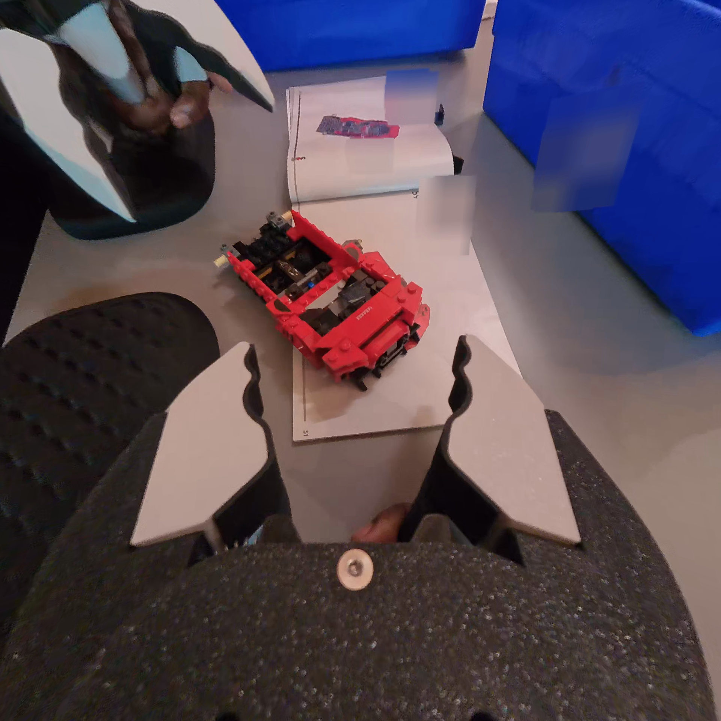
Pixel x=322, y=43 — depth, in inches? I'd estimate 12.4 inches.
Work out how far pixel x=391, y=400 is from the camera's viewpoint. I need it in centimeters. 17.0 centimeters, roughly.
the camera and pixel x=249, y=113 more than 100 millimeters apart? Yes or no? Yes.
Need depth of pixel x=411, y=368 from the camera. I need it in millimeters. It's about 178 millimeters away.
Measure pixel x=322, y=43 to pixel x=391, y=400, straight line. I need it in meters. Just about 0.384 meters.
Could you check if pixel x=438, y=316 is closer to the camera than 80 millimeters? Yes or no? No.
